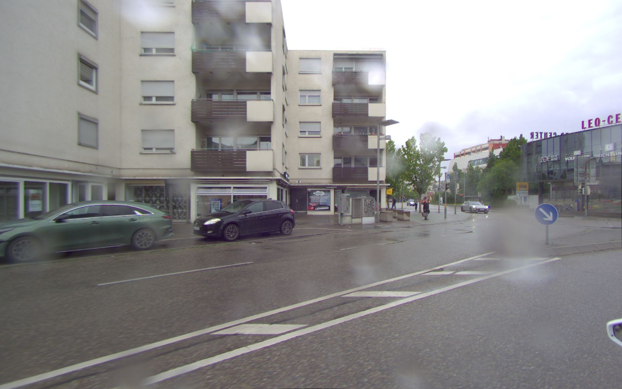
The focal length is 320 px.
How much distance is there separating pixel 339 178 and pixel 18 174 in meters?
21.6

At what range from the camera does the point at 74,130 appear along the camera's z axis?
15.2 metres

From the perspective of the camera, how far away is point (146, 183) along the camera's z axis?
1962 centimetres

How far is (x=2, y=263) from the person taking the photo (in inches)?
292

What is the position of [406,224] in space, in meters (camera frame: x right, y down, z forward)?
(5.16, 1.50, 17.75)

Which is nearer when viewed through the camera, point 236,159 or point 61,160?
point 61,160

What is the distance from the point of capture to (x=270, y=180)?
61.7ft

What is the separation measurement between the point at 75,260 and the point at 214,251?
4057 mm

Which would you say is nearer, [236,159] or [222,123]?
[236,159]

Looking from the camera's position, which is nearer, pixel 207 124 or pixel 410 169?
pixel 207 124

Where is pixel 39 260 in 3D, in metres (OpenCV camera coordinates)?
(-6.71, 1.49, 7.80)

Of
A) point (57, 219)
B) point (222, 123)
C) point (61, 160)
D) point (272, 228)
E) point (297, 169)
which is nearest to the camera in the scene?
point (57, 219)

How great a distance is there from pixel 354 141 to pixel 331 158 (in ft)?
8.19

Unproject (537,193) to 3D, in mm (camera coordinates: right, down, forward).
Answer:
(42372, -679, 60255)

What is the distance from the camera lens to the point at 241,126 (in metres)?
20.3

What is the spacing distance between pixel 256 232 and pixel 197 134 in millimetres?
9273

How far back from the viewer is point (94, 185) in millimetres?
17325

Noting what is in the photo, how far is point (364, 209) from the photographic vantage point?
1923cm

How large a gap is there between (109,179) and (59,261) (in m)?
11.9

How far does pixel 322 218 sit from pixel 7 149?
21194 millimetres

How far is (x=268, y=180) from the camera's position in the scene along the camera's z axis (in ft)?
61.6

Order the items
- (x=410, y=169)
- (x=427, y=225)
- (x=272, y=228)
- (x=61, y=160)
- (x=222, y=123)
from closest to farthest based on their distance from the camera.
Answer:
1. (x=272, y=228)
2. (x=61, y=160)
3. (x=427, y=225)
4. (x=222, y=123)
5. (x=410, y=169)

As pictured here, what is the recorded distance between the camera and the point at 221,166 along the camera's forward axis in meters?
18.4
